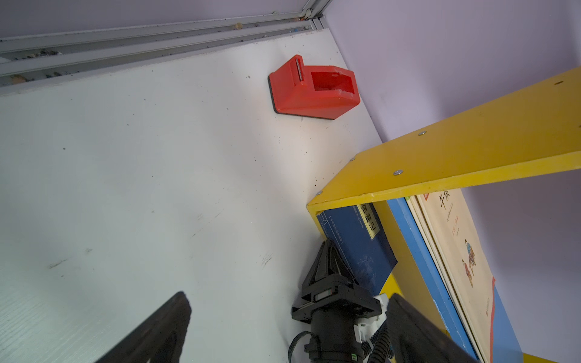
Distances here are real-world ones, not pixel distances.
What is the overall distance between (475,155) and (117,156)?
1.114ft

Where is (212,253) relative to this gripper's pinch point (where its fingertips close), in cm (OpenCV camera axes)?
(-8.8, 2.3, 14.2)

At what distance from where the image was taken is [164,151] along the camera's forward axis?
0.742 feet

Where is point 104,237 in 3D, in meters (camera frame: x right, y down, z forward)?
(-0.167, 0.044, 0.185)

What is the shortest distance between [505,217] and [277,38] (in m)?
0.63

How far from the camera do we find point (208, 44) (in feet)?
0.96

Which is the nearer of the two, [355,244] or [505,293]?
[355,244]

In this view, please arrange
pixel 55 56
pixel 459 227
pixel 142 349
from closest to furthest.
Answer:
pixel 142 349
pixel 55 56
pixel 459 227

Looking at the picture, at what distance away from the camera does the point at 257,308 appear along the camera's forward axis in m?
0.26

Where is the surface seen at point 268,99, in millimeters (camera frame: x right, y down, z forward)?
(-32, -130, 327)

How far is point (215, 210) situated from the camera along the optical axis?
24.8 centimetres

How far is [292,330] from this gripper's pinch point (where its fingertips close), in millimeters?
229

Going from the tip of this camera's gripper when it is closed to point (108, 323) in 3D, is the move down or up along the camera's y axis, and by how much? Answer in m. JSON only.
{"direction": "down", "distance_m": 0.061}

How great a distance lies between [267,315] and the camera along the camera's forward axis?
262 mm

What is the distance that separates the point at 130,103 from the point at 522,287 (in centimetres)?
89.9

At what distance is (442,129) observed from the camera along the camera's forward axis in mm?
290

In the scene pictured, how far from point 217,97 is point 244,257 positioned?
0.20 meters

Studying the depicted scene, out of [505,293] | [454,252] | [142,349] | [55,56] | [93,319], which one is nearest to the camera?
[142,349]

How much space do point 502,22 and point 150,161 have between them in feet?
1.86

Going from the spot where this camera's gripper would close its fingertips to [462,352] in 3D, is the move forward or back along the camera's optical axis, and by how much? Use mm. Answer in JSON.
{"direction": "back", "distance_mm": 33}

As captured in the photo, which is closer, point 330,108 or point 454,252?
point 454,252

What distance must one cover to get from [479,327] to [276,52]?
495 millimetres

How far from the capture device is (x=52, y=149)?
0.17 metres

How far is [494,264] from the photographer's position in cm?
54.2

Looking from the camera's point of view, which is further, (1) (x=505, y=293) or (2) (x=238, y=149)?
(1) (x=505, y=293)

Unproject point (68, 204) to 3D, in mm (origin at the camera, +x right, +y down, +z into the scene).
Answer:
(-189, 15, 175)

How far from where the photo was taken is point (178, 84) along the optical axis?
24.8cm
